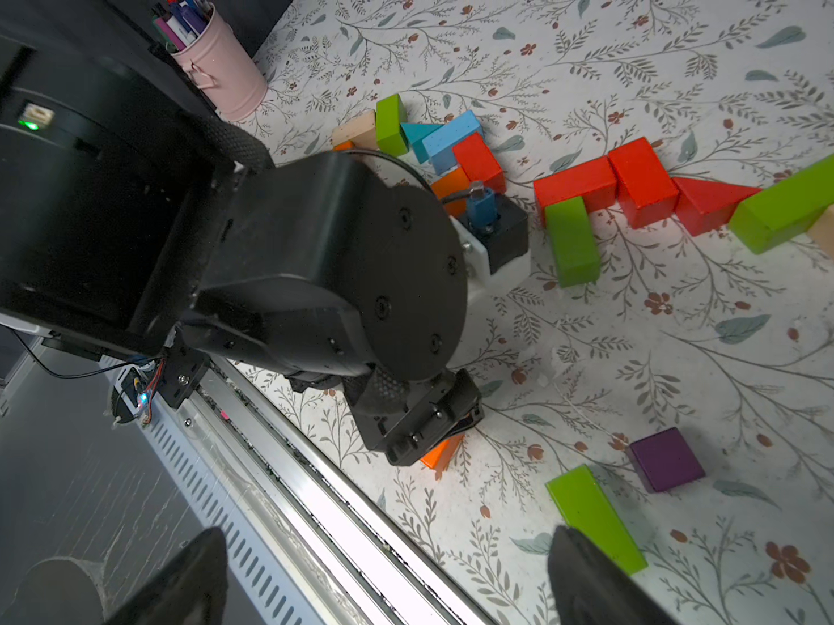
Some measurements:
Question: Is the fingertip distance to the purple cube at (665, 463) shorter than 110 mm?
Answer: no

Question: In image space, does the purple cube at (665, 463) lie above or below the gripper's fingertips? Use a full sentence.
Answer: In the image, the purple cube at (665, 463) is above the gripper's fingertips.

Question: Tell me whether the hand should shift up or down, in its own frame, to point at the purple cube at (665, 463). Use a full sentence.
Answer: To aim directly at the purple cube at (665, 463), the end effector must shift, in its own frame, down.

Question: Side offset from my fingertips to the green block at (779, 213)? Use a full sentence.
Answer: The sideways correction needed to align the end effector with the green block at (779, 213) is 25 cm right.

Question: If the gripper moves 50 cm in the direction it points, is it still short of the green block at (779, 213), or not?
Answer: no

